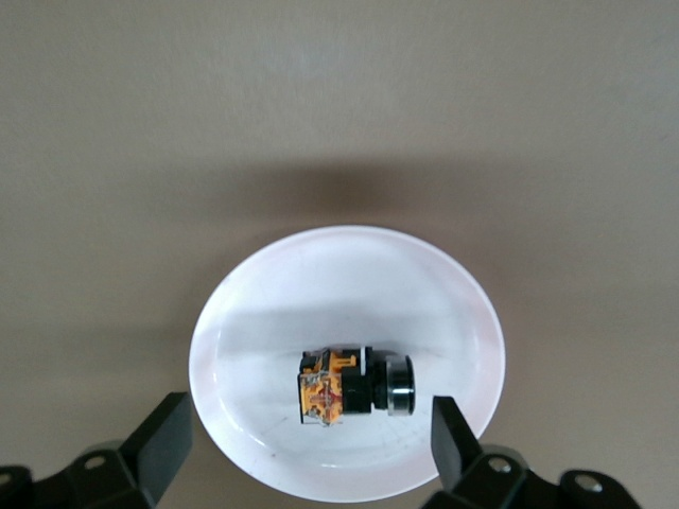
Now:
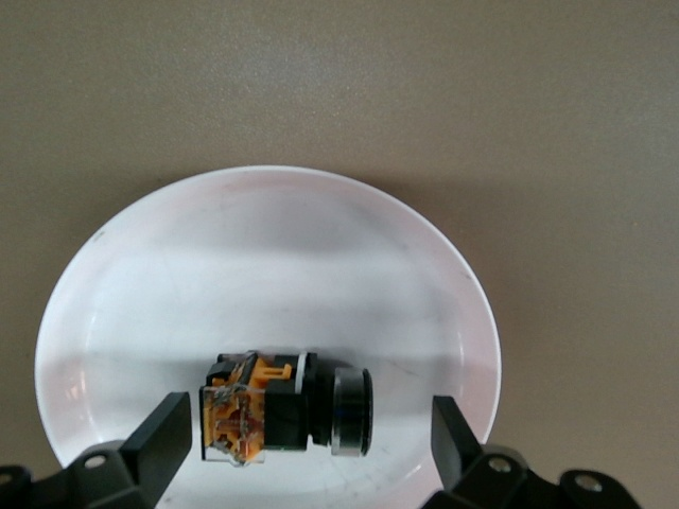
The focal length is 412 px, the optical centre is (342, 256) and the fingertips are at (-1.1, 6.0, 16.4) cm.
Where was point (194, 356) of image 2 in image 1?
[286, 353]
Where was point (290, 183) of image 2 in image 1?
[346, 235]
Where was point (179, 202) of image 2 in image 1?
[272, 253]
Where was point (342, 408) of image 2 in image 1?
[393, 384]
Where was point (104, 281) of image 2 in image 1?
[226, 309]
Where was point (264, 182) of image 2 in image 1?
[328, 235]
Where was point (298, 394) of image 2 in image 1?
[363, 376]
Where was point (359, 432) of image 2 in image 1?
[406, 399]
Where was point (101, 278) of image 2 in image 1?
[224, 307]
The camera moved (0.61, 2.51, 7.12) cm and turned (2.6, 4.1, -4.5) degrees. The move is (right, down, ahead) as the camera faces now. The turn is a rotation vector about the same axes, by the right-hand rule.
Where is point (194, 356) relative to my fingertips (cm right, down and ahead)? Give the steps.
In image 1: (286, 353)
Lens distortion: small
Without the rotation = (286, 353) rotated by (-2.6, -4.1, 4.5) degrees = (246, 368)
Parallax in x = 246 - 194 = 52 px
Pixels from centre = 246 - 342 = -96 px
Depth = (focal length × move right - pixels from centre × move ahead) / parallax = (412 × 0.61 - (-96) × 7.12) / 52 = (251.32 - (-683.52)) / 52 = 934.84 / 52 = 18.0 cm
Right of the camera = (x - centre x) × depth / focal length = (194 - 342) × 18.0 / 412 = -6.5 cm
Down from the camera = (y - centre y) × depth / focal length = (356 - 256) × 18.0 / 412 = 4.4 cm
Offset = (right, down, depth) - fingertips = (-6.5, 4.4, 18.0) - (-1.1, 6.0, 16.4) = (-5.4, -1.6, 1.6) cm
Would closing now pinch that exact spot? no
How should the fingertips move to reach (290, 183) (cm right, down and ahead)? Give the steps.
In image 1: (346, 235)
Lens distortion: small
Without the rotation = (346, 235) rotated by (-2.6, -4.1, 4.5) degrees = (317, 253)
Parallax in y = 253 - 183 = 70 px
Pixels from centre = 253 - 256 = -3 px
Depth = (focal length × move down - pixels from centre × move ahead) / parallax = (412 × 2.51 - (-3) × 7.12) / 70 = (1034.12 - (-21.36)) / 70 = 1055.48 / 70 = 15.1 cm
Right of the camera = (x - centre x) × depth / focal length = (290 - 342) × 15.1 / 412 = -1.9 cm
Down from the camera = (y - centre y) × depth / focal length = (183 - 256) × 15.1 / 412 = -2.7 cm
Offset = (right, down, depth) - fingertips = (-1.9, -2.7, 15.1) - (-1.1, 6.0, 16.4) = (-0.8, -8.7, -1.3) cm
Would closing now pinch that exact spot? no
